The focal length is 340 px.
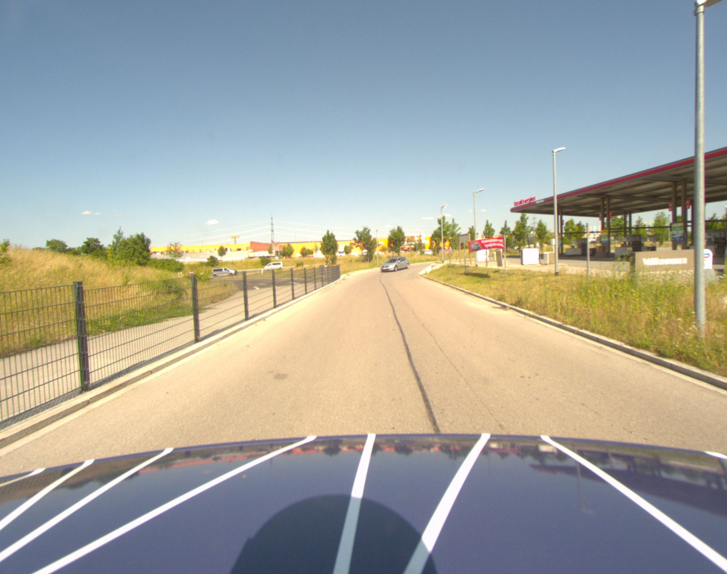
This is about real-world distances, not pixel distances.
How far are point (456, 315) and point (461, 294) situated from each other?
5.32 meters

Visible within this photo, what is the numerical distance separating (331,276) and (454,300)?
13.6 metres

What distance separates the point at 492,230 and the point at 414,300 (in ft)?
143

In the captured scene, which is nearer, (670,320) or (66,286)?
(670,320)

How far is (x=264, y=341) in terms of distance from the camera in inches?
299

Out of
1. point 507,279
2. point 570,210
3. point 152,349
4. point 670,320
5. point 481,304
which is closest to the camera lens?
point 670,320

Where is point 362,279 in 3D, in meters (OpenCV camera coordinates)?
(0.07, -0.70, 29.77)

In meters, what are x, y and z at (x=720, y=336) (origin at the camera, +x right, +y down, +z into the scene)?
(5.23, 0.72, 4.83)

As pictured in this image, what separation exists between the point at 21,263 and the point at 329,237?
103 ft

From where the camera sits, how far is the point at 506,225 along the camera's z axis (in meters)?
58.8

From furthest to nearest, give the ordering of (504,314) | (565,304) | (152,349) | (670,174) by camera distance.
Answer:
(670,174) > (504,314) > (565,304) > (152,349)

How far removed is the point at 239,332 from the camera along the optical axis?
27.2 feet

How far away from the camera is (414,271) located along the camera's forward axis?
34.4 meters

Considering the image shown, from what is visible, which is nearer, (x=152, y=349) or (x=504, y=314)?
(x=152, y=349)

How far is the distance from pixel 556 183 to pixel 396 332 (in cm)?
958

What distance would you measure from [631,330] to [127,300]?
64.4ft

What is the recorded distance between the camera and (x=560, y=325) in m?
7.37

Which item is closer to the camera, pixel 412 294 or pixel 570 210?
pixel 412 294

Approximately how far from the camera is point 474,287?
16.5 metres

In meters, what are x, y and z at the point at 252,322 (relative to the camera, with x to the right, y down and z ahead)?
(-3.09, 0.99, 9.70)

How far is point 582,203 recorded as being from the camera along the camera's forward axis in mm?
35032

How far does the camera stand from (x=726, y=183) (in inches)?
888

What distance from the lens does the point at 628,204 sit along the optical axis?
3486 cm
